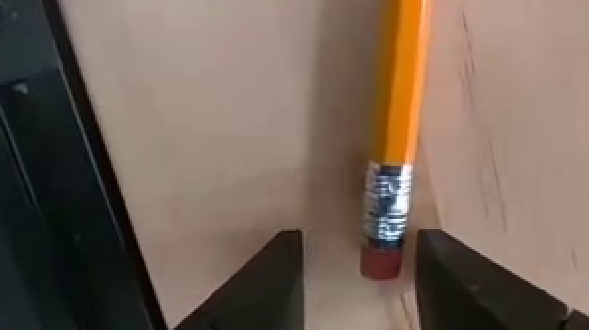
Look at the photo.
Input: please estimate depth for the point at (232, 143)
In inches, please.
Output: Around 4.0 inches.
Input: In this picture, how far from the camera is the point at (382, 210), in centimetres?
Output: About 10.0 centimetres.
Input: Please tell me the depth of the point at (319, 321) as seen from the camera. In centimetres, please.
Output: 10.9 centimetres.
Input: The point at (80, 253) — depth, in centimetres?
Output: It's about 10.3 centimetres away.
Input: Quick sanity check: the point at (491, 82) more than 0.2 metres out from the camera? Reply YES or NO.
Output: NO
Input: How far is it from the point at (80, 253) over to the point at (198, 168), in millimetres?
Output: I get 23 millimetres.
